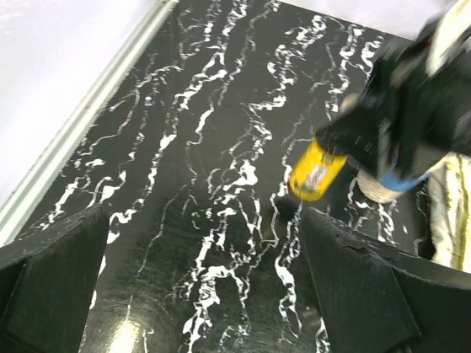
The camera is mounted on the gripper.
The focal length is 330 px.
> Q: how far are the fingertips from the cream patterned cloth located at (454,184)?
About 419 millimeters.
